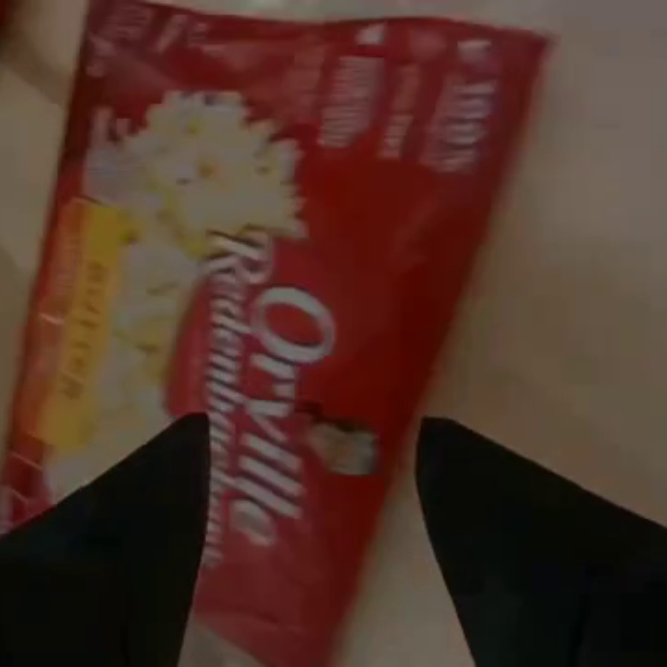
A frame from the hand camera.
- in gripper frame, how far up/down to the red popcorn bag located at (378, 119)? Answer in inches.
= up: 2
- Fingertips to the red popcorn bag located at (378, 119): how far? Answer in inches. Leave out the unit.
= 2
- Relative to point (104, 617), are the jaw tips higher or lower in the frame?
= higher
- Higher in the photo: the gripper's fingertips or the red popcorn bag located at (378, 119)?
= the red popcorn bag located at (378, 119)
